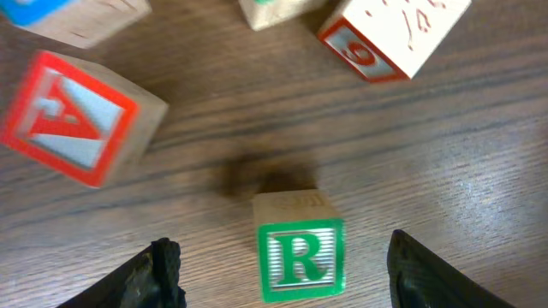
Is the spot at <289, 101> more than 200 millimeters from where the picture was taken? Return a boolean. False
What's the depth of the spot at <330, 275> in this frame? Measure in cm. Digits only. 9.0
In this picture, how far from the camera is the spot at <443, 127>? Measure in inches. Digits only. 5.0
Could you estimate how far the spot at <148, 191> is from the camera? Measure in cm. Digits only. 12.0
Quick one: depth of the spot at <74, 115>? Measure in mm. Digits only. 82
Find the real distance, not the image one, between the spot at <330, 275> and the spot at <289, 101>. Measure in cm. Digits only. 7.0
